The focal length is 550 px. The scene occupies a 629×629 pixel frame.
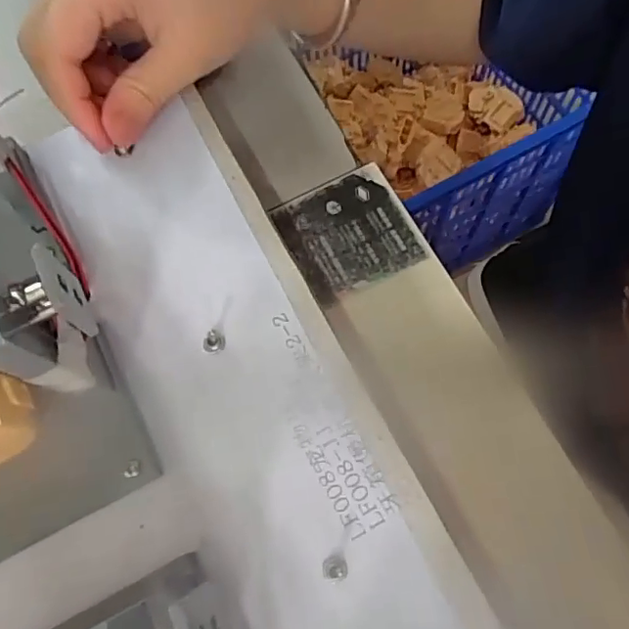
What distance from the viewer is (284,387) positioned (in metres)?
0.217

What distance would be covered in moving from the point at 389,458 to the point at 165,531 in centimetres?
8.8

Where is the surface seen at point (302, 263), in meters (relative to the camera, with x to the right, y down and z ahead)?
(-0.007, -0.029, 0.310)

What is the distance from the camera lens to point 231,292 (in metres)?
0.232

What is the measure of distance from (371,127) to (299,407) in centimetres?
85.0

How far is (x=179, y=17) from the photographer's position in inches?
9.52

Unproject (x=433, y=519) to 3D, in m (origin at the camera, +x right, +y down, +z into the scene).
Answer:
(0.044, 0.076, 0.198)

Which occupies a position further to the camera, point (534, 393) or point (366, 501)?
point (534, 393)

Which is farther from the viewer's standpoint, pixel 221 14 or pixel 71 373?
pixel 221 14

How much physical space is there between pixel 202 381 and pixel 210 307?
3.2cm

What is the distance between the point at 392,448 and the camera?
0.208 meters

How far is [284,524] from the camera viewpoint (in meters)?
0.200

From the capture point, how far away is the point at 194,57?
9.90 inches

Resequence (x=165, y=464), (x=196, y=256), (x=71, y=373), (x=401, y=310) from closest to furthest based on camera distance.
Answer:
(x=71, y=373), (x=165, y=464), (x=196, y=256), (x=401, y=310)

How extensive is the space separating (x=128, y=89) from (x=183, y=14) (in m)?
0.041

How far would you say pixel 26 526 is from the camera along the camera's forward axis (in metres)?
0.200

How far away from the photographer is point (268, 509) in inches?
7.98

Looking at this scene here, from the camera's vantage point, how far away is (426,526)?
0.196m

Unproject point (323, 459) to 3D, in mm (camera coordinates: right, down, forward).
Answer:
(3, 55, 207)

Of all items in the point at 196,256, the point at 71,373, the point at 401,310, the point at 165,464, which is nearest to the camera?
the point at 71,373

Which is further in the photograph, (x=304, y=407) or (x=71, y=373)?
(x=304, y=407)

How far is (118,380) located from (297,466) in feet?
0.251

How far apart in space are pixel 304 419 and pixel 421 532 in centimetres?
6.0
